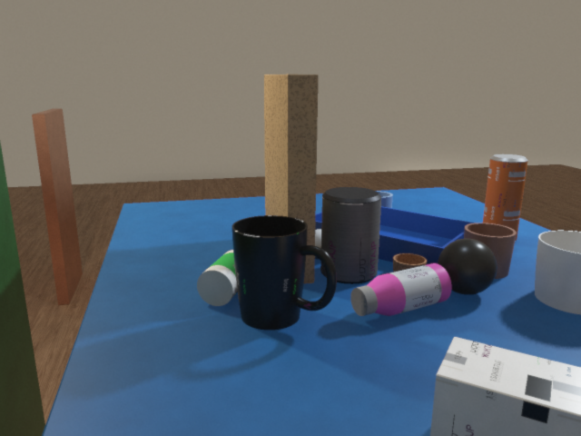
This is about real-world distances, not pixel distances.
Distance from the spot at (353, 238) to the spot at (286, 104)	178 mm
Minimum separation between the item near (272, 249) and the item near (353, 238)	78 mm
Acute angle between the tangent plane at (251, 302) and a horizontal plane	85°
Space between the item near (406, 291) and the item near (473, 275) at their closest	13 mm
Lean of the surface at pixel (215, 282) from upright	0°
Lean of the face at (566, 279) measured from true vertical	4°
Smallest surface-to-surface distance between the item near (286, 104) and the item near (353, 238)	15 mm
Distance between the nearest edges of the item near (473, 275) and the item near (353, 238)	74 mm
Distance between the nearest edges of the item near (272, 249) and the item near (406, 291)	36 mm
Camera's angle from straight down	74°
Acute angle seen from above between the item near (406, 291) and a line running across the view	28°
